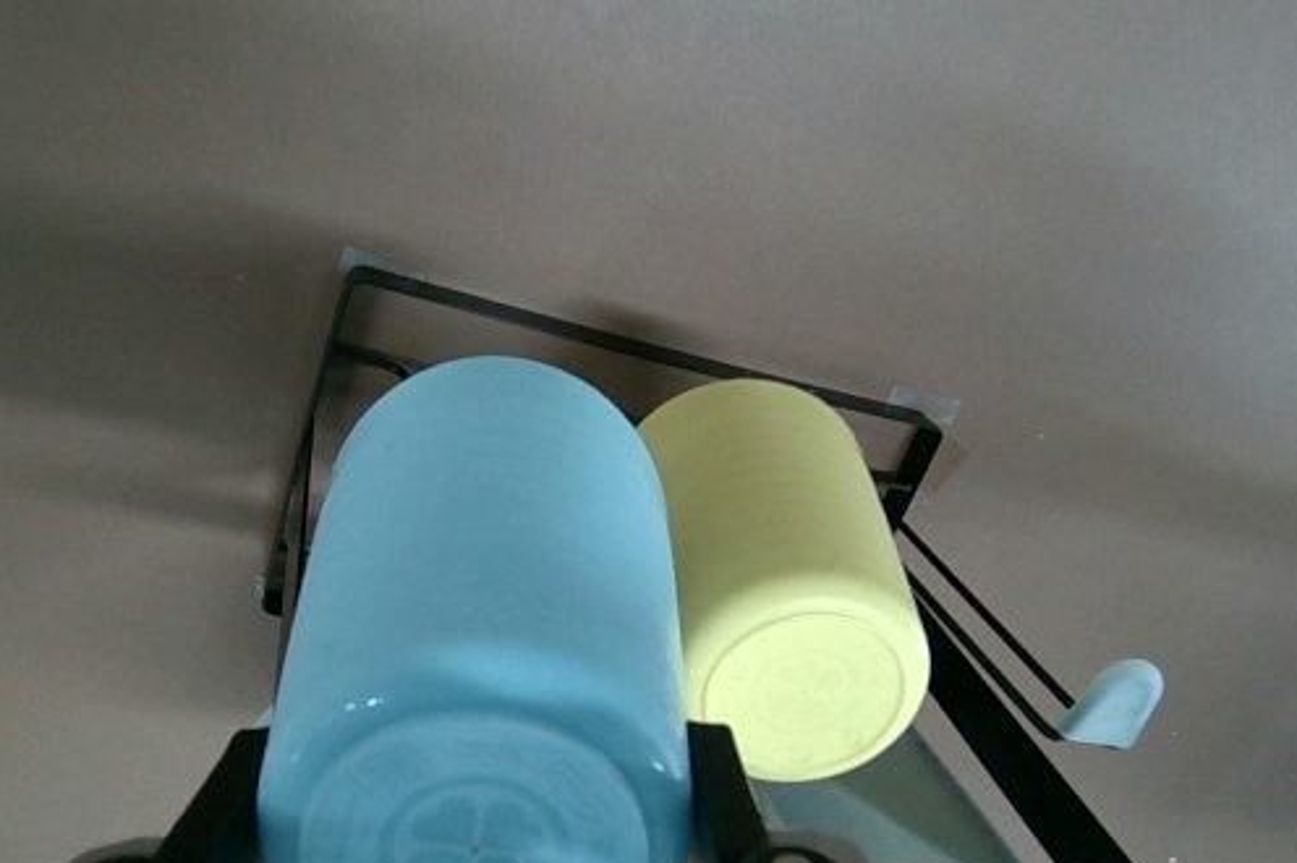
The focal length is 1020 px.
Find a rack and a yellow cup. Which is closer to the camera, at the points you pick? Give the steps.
Rack: at (607, 338), depth ≈ 35.6 cm
Yellow cup: at (791, 574), depth ≈ 21.6 cm
Compare the depths: 21.6 < 35.6
Answer: yellow cup
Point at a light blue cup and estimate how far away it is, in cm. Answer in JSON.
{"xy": [482, 730], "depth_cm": 12.3}
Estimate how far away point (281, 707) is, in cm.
13.5
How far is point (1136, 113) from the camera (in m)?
0.36
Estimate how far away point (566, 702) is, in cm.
12.5
